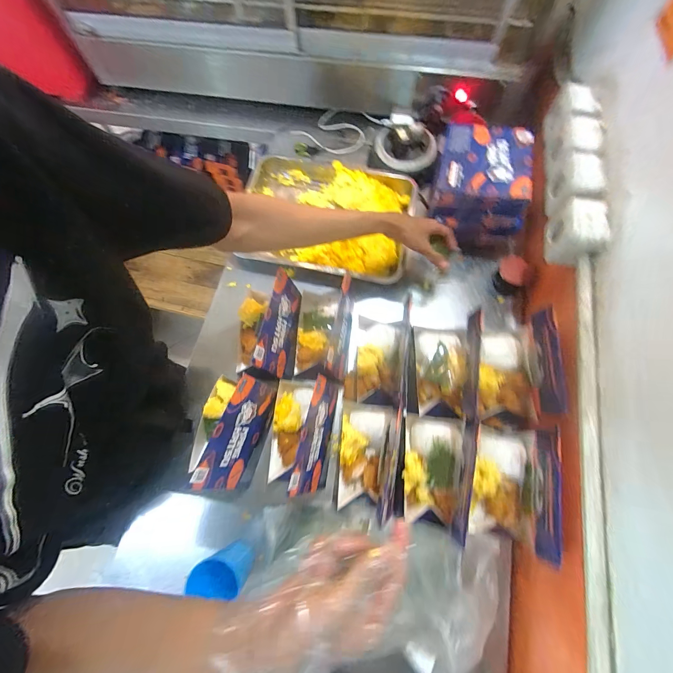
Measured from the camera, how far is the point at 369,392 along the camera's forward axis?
1.922ft

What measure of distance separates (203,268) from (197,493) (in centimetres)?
84.4

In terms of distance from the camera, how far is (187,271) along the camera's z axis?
3.793 feet

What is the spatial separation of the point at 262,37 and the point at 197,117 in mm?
286

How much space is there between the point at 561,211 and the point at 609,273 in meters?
0.121

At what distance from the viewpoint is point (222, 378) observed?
0.590 m

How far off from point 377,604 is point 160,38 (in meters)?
1.148

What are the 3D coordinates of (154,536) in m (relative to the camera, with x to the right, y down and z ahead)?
(-0.444, 0.488, 0.757)

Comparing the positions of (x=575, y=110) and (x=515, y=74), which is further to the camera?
(x=515, y=74)

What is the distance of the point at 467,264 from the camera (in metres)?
0.702

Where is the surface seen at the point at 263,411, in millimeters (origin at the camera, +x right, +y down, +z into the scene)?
(-127, 131, 542)

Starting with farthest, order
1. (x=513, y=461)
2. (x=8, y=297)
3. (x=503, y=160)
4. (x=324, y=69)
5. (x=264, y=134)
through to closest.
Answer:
1. (x=264, y=134)
2. (x=324, y=69)
3. (x=503, y=160)
4. (x=513, y=461)
5. (x=8, y=297)

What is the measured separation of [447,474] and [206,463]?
0.393 meters

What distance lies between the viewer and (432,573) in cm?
47.0

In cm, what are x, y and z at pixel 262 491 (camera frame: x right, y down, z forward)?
(-13.6, 28.5, 57.0)

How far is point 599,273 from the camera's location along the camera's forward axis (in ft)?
1.582

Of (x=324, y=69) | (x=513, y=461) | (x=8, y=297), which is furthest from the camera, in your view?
(x=324, y=69)

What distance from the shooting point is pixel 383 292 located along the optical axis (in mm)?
692

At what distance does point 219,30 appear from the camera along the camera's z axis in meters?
0.706

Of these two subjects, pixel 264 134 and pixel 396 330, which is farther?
pixel 264 134

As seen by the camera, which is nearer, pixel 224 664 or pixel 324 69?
pixel 224 664

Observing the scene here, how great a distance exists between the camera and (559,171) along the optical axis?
540 mm

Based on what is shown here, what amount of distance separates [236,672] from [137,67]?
1192mm
